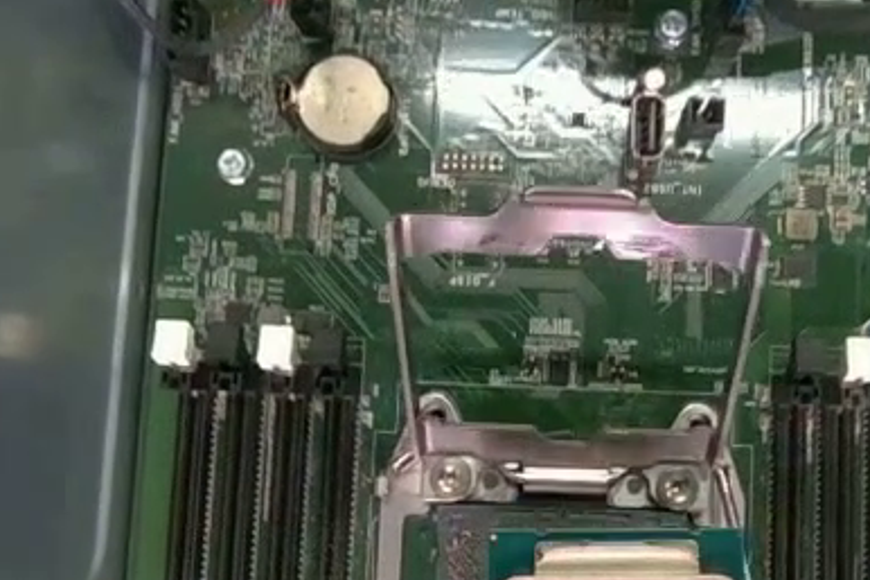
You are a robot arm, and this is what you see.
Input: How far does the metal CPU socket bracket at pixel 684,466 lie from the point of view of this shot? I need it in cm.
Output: 18.7 centimetres
